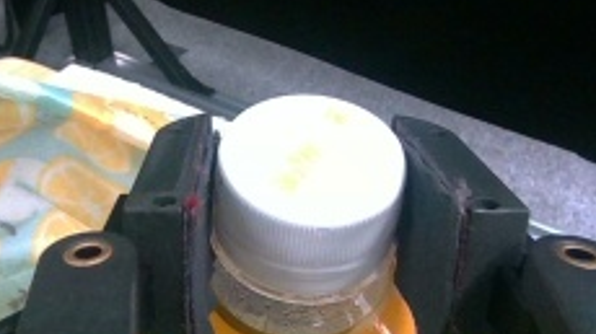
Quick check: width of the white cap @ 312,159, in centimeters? about 2.9 centimetres
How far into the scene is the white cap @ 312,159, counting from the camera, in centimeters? about 9.3 centimetres
